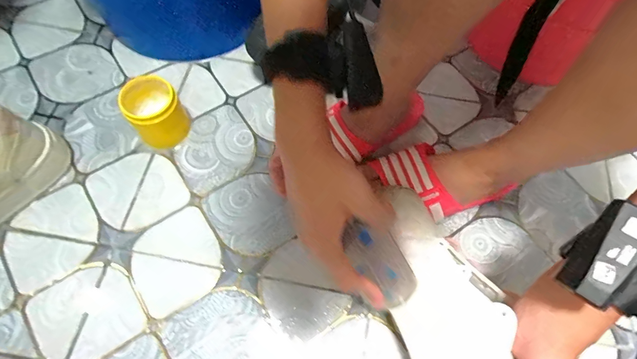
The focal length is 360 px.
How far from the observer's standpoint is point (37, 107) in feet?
1.59

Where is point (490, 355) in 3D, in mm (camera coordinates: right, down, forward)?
(137, 140, 284)

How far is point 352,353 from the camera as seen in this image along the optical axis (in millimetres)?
382

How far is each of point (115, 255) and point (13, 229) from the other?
0.417 feet

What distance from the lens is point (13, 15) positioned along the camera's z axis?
1.754ft

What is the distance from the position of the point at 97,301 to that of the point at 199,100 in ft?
0.92

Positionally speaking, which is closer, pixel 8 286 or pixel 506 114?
pixel 8 286

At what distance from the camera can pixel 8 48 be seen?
0.50 metres

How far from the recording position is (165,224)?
427mm

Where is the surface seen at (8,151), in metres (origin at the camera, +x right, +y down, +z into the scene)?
(-0.323, -0.030, 0.370)

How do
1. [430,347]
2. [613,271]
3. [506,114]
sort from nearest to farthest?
1. [613,271]
2. [430,347]
3. [506,114]

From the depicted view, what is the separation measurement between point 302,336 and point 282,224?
12.6cm

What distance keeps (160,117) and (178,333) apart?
0.792 ft

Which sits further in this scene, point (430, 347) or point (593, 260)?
point (430, 347)

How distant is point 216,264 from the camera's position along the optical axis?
0.41m

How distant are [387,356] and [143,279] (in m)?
0.28

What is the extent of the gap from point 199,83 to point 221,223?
0.21 metres

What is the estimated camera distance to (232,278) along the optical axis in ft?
1.33

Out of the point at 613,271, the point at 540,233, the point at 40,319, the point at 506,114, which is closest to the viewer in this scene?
the point at 613,271

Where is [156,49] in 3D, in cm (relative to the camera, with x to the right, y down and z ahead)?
(-27.3, -21.8, 59.8)

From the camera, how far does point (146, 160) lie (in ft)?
1.50

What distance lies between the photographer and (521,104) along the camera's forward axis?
513 mm

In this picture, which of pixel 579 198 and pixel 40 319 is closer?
pixel 40 319
